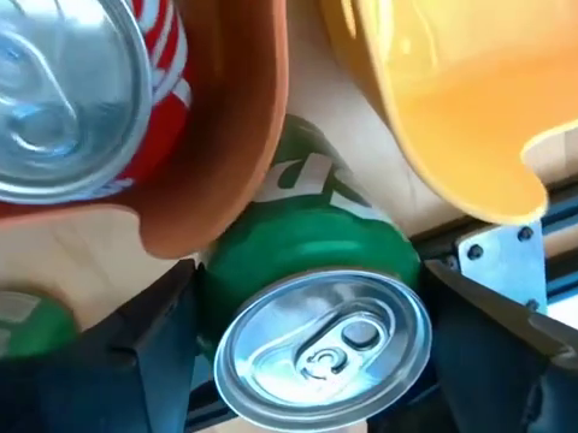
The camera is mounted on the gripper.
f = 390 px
Could you estimate how far the spot at (460, 325) is from the camera? (in centimeters) Number only. Answer: 8.5
For this photo, is the spot at (454, 357) or the spot at (431, 223) closer to the camera? Answer: spot at (454, 357)
Less than 3 centimeters from the camera: is that where the spot at (160, 326) is? (yes/no) Answer: No
Is the spot at (323, 297) set back farther from the camera than the spot at (57, 314)? (yes/no) Answer: No
Range to the spot at (257, 223)? (in centimeters) Number only. Answer: 9.7
How long would a straight line from the spot at (160, 326) to the spot at (323, 297) be? (in centimeters) Number only. Answer: 3.6
